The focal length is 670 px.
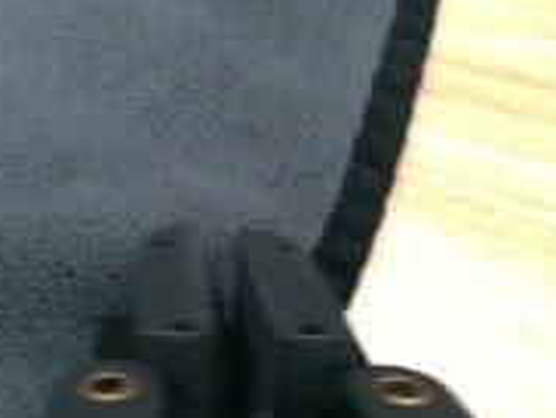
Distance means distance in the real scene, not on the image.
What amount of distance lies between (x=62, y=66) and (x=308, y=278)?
0.230ft

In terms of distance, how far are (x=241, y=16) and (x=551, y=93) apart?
72mm

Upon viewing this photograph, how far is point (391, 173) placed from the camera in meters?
0.13

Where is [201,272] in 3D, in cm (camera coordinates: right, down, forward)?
(-1.1, 0.9, 9.1)

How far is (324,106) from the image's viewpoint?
0.442 ft

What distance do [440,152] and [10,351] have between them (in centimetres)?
9.7

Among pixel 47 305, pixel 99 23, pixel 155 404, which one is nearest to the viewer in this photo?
pixel 155 404

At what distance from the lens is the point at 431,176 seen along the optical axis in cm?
14.4

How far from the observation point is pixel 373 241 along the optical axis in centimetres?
12.3

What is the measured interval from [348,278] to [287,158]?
0.03m

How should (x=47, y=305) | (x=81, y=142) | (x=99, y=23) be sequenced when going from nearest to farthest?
(x=47, y=305) → (x=81, y=142) → (x=99, y=23)

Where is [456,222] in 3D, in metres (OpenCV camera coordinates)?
(0.034, 0.003, 0.139)

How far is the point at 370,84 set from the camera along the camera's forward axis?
14.1cm

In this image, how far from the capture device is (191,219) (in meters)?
0.11

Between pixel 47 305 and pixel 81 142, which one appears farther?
pixel 81 142

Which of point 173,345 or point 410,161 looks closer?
point 173,345

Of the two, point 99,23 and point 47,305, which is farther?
point 99,23

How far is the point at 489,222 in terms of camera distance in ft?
0.46

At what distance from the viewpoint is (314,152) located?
0.13 metres

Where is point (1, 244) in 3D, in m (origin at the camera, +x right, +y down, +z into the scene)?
(-0.042, 0.005, 0.095)

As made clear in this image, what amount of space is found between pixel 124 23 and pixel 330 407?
0.10 metres

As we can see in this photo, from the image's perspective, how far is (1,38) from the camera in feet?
0.43

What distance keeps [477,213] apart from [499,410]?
4.0 centimetres
